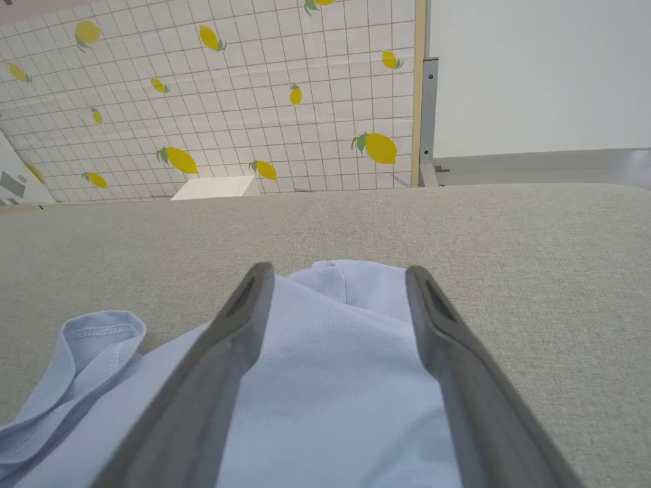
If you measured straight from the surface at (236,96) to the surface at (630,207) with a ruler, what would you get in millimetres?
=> 831mm
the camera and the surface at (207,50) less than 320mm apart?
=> no
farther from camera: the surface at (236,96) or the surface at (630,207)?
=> the surface at (236,96)
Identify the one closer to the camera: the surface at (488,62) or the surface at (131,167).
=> the surface at (488,62)
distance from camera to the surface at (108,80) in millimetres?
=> 873mm
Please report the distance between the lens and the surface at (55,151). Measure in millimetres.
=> 1047mm
